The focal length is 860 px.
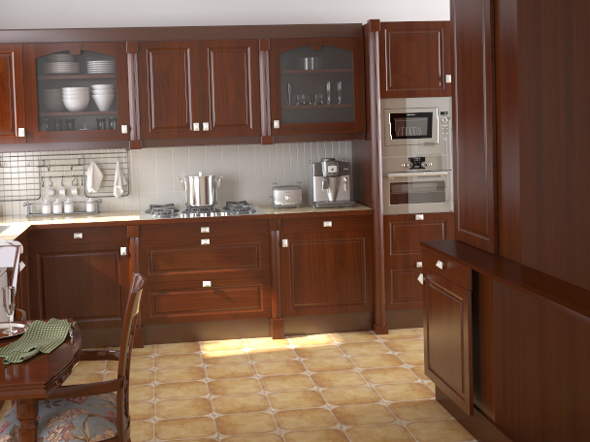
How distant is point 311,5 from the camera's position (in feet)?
19.7

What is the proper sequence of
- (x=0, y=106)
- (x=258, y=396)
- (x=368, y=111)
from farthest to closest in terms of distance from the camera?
(x=368, y=111) > (x=0, y=106) > (x=258, y=396)

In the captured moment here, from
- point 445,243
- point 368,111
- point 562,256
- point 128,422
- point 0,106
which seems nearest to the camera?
point 128,422

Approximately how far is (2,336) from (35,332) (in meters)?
0.13

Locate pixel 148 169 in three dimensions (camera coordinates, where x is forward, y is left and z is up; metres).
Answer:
(5.94, 1.02, 0.36)

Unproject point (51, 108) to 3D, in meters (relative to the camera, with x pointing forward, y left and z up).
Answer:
(5.34, 1.54, 0.71)

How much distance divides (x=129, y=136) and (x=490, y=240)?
8.45ft

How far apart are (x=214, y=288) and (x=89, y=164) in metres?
1.25

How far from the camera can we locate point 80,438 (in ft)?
8.23

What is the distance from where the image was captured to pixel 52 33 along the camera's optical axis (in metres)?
5.30

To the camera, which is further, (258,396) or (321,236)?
(321,236)

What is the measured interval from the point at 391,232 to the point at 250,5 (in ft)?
6.10

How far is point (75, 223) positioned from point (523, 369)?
2899 millimetres

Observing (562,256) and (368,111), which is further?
(368,111)

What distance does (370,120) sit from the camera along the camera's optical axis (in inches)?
220

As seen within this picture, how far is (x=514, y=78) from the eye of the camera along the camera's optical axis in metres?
3.53

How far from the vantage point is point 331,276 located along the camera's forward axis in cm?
564

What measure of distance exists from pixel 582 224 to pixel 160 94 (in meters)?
2.87

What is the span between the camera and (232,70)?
5.50 m

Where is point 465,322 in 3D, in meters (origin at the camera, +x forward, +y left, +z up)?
(3.73, -0.72, -0.43)

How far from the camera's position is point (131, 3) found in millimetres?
5785

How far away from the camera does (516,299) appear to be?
360 cm

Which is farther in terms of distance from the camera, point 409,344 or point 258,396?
point 409,344
